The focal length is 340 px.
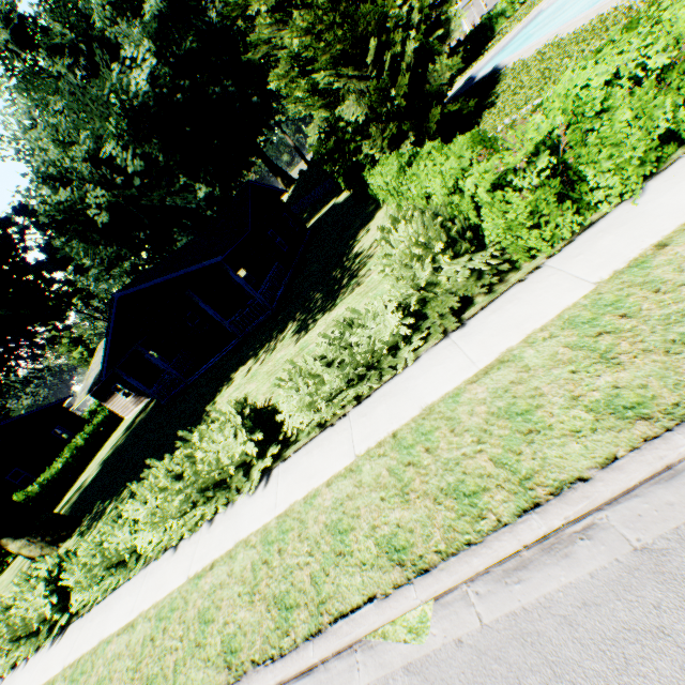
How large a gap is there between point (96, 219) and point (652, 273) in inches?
1345

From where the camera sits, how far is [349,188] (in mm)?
26703

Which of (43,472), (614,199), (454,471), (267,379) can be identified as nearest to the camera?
(454,471)

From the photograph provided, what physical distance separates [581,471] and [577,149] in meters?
4.23

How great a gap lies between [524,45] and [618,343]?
35231 millimetres

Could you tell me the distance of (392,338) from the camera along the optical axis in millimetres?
5891

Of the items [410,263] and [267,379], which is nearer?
[410,263]

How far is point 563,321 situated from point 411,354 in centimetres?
231

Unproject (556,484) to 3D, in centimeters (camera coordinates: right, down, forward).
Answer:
(193, 128, 309)

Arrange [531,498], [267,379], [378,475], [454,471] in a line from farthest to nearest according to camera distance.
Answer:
[267,379]
[378,475]
[454,471]
[531,498]

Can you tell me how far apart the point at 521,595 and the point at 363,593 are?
5.30 ft

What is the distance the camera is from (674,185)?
4.54 metres

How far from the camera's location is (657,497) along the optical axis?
8.70 feet

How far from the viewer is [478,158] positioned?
11383mm

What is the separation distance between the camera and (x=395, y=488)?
4.30m

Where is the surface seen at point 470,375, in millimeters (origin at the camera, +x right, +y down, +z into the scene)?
(1777, 453, 4758)

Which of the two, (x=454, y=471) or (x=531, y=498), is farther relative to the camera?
(x=454, y=471)

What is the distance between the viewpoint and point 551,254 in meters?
5.32

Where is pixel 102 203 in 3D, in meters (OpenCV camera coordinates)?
(-18.76, -10.82, 26.73)

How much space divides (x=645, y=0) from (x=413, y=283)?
13.2 meters

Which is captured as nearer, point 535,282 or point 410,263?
point 535,282

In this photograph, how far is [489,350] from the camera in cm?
482

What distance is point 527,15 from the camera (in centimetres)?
2823
